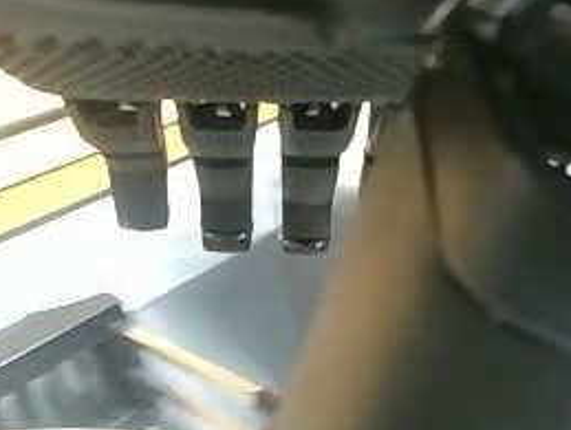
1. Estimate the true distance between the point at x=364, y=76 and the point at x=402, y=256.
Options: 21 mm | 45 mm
21 mm
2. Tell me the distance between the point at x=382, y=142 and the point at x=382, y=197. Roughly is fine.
7 mm
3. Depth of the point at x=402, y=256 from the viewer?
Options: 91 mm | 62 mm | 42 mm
62 mm
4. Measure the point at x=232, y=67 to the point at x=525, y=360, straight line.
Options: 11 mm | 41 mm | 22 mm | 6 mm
41 mm
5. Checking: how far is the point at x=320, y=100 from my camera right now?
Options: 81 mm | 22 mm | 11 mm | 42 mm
81 mm
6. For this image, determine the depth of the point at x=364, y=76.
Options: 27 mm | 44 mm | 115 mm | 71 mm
71 mm
